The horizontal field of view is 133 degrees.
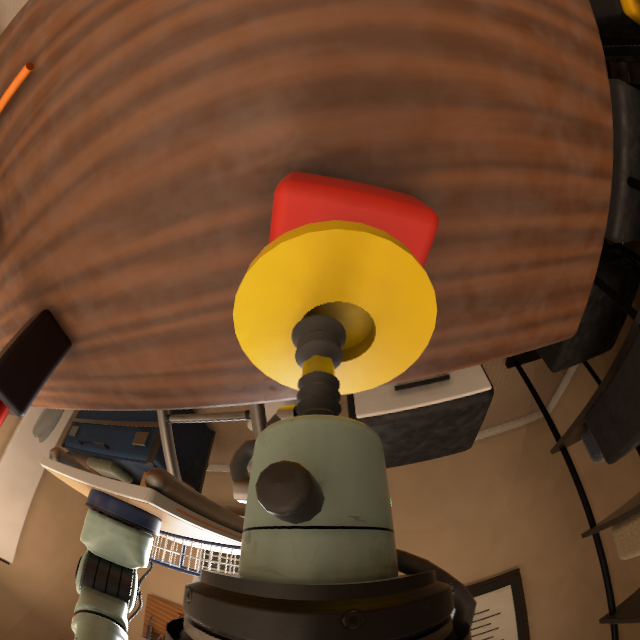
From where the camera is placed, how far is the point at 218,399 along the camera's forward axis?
0.428 m

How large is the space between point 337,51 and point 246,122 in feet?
0.346

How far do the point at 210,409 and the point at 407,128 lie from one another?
196.2cm

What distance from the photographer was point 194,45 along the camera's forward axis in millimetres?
142

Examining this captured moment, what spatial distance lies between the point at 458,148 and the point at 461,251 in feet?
0.372

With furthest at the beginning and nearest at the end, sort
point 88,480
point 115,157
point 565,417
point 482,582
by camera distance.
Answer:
point 565,417, point 482,582, point 88,480, point 115,157

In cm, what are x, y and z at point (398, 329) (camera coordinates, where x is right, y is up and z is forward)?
(3.6, -0.4, 12.4)

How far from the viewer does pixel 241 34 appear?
0.464 ft

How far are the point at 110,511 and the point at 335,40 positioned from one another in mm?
729

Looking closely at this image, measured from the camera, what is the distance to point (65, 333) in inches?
13.57

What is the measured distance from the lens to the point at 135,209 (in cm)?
23.9

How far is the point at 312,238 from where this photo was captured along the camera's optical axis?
0.327ft

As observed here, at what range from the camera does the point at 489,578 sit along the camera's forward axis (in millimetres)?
1046

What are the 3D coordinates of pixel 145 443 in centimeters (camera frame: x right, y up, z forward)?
(-104.0, -73.6, 129.9)

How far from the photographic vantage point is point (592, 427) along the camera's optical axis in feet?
2.058

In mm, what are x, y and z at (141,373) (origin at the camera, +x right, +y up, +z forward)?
(-305, -92, 397)

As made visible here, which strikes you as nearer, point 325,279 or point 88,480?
point 325,279

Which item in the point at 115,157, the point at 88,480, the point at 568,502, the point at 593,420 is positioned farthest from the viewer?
the point at 568,502

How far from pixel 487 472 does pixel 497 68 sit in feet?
8.166

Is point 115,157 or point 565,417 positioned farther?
point 565,417

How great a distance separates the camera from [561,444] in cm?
86.3

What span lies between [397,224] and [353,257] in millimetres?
107

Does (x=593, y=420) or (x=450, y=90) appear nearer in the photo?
(x=450, y=90)
